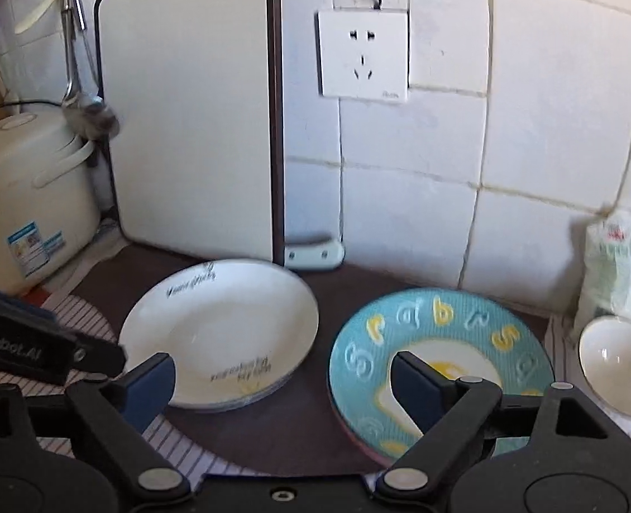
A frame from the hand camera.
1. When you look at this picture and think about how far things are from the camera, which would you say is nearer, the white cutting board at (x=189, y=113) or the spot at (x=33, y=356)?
the spot at (x=33, y=356)
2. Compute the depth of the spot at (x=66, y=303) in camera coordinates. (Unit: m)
about 0.454 m
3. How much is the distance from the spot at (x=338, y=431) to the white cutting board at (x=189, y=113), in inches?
about 14.3 in
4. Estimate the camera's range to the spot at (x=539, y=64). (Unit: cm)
about 29.8 cm
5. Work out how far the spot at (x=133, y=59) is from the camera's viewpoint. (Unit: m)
about 0.427 m
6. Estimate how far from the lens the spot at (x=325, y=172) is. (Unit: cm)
about 45.6 cm
